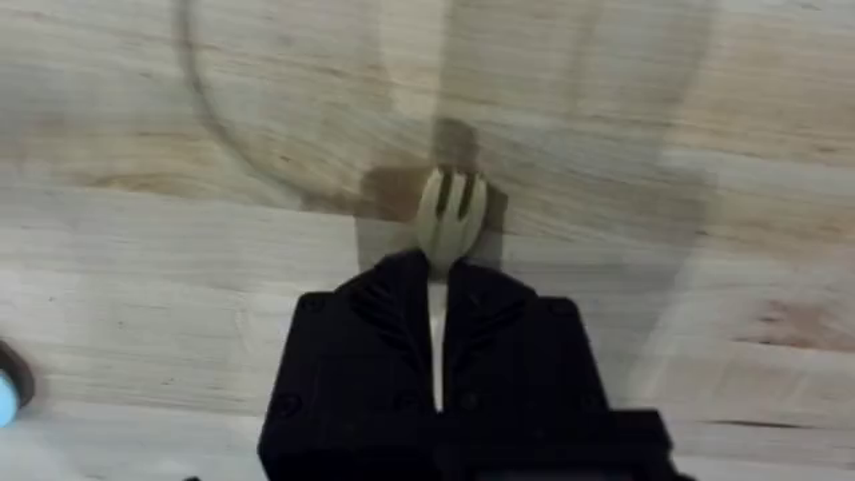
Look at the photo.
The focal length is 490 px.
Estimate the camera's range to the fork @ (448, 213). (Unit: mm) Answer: 199
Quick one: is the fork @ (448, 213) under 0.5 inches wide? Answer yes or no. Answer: No
